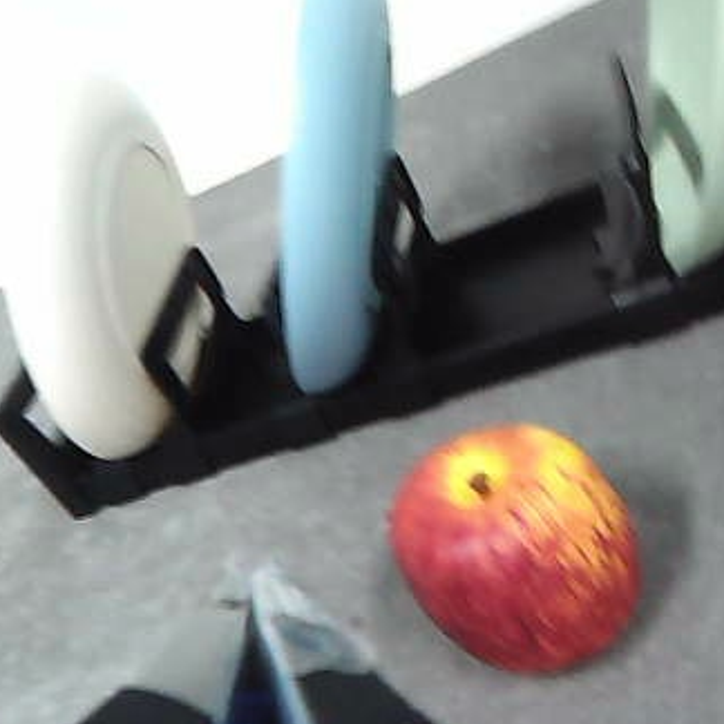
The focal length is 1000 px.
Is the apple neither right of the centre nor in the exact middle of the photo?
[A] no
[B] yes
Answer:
[A]
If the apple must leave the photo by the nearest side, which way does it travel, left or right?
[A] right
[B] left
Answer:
[A]
